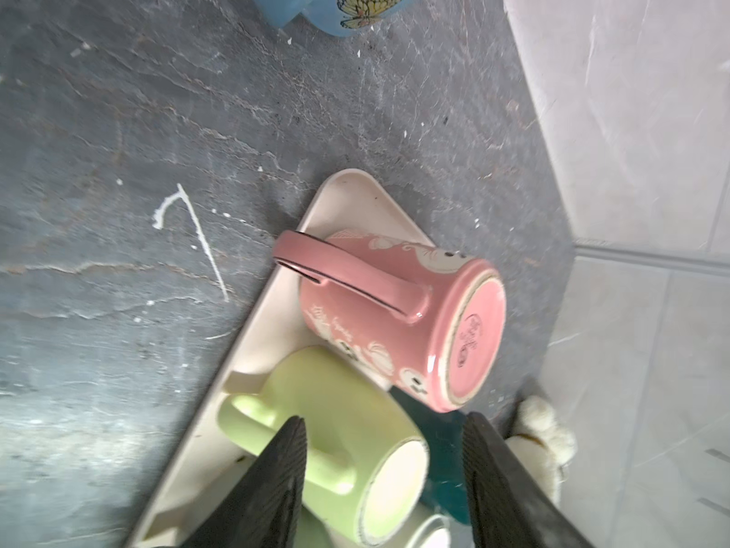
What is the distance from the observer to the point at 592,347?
2.241ft

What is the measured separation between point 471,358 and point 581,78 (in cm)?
45.3

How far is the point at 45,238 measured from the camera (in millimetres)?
145

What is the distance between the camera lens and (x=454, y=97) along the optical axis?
12.18 inches

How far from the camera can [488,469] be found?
71mm

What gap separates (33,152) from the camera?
137mm

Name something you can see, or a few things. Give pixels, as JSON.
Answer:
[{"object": "dark teal mug", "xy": [440, 455]}]

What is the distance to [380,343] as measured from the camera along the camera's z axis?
17.0cm

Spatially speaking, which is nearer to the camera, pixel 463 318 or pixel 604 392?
pixel 463 318

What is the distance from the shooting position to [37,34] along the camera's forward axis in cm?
13.1

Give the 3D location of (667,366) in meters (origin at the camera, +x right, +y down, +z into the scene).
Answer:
(0.617, 0.176, 0.589)

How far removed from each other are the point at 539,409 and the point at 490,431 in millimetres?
604

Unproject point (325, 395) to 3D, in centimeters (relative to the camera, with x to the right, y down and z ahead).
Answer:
(-2.4, 7.2, 19.9)

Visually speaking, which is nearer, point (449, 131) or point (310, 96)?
point (310, 96)

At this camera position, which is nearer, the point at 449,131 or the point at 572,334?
the point at 449,131

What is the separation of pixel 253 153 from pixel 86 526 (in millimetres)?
208

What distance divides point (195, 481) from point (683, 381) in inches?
32.26

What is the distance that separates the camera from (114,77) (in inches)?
5.82
